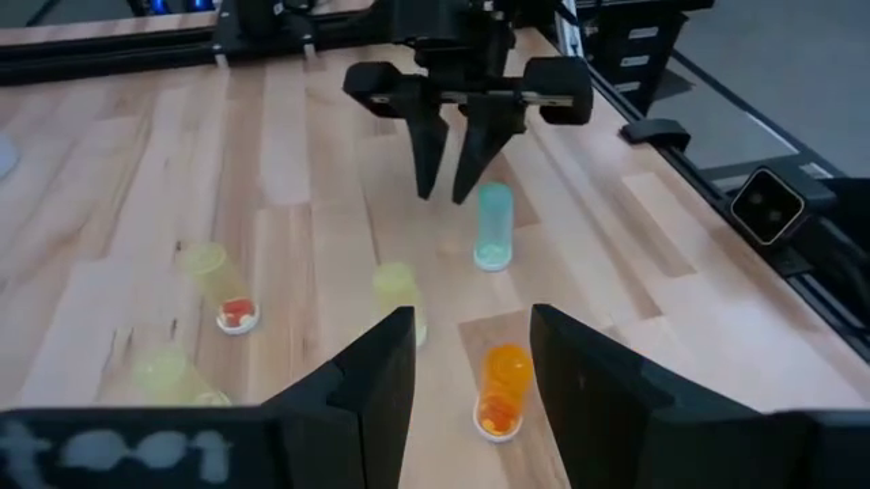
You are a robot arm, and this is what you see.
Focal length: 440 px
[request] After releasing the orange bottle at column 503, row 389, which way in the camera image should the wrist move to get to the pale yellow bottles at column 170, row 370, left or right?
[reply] left
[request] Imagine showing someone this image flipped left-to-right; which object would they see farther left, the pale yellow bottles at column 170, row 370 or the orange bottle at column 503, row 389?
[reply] the orange bottle
